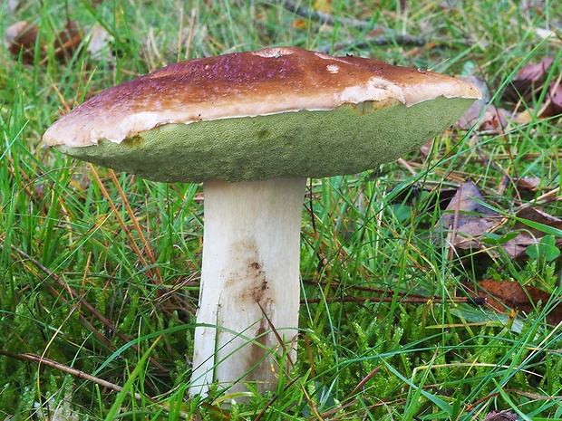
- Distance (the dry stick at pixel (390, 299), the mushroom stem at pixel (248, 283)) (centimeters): 8.4
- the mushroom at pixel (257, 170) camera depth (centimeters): 31.5
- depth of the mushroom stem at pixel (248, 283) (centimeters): 34.3
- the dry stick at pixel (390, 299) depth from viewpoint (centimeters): 39.8
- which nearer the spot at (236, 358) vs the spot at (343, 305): spot at (236, 358)
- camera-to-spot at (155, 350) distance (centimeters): 38.1
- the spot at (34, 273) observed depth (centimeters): 38.8
